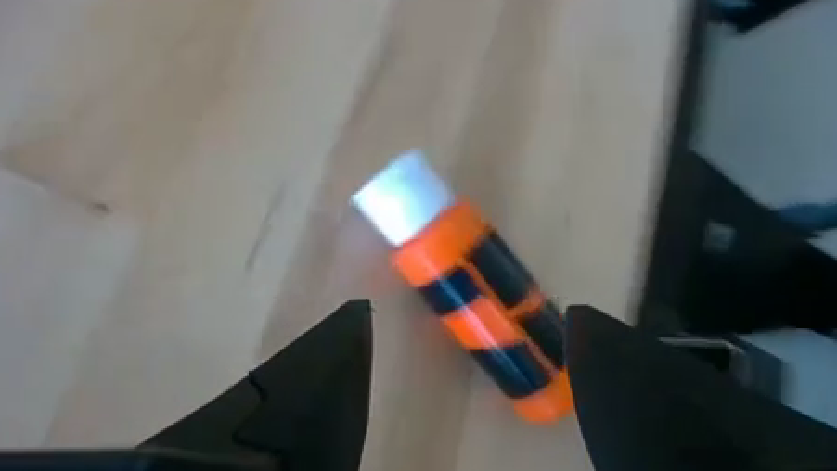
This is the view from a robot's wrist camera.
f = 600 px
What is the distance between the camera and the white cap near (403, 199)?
Depth: 19.0 cm.
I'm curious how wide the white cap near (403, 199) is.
About 2.5 cm.
